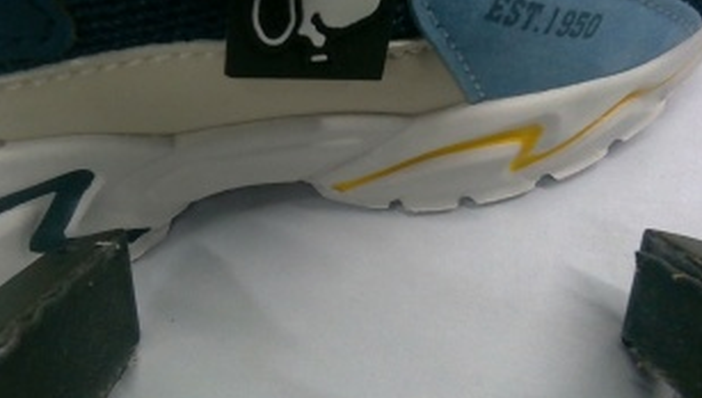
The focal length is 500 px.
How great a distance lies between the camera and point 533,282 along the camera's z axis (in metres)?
0.100

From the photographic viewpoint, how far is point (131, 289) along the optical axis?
0.078 metres

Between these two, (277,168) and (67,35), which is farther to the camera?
(277,168)

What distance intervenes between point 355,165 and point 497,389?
4.9 centimetres

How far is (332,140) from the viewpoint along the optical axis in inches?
3.39

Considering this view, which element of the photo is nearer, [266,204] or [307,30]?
[307,30]

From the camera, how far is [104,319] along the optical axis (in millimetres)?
71

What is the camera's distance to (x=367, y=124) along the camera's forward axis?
8.5 centimetres

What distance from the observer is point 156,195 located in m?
0.078

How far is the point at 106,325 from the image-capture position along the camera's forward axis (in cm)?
7.1

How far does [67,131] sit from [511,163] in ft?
0.256

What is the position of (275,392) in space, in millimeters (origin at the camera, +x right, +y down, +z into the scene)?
(-14, 35, 89)

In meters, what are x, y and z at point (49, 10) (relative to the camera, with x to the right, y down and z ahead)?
(-0.032, -0.020, 0.052)

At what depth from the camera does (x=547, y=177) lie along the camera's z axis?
0.112m

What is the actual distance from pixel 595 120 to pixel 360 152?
49 mm

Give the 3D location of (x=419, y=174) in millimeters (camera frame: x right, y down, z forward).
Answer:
(13, -5, 98)

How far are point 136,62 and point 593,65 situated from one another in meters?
0.076

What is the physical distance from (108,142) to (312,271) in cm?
4.5

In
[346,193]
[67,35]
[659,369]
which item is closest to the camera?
[67,35]

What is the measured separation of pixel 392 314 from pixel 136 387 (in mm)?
50

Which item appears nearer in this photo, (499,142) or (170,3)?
(170,3)

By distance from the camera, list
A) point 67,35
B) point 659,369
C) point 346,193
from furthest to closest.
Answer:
point 346,193
point 659,369
point 67,35

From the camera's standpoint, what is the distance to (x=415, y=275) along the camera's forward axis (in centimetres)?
10.0
